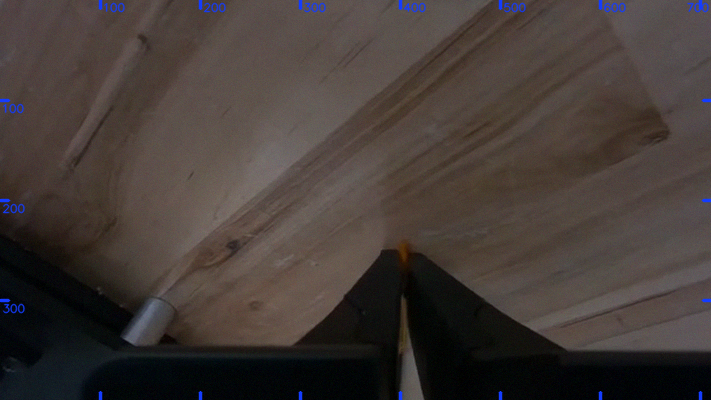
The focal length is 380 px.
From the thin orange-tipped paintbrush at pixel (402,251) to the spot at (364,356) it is 63 millimeters.
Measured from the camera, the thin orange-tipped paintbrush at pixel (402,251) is 97 millimeters away.
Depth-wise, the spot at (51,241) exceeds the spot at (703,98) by 68 millimeters.
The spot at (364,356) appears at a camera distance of 35 millimeters.
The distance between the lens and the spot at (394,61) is 68 millimeters.
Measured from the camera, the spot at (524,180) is 77 millimeters away.
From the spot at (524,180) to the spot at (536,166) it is 4 millimeters.
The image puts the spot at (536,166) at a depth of 74 millimeters.
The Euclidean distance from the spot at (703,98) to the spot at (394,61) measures 52 millimeters.
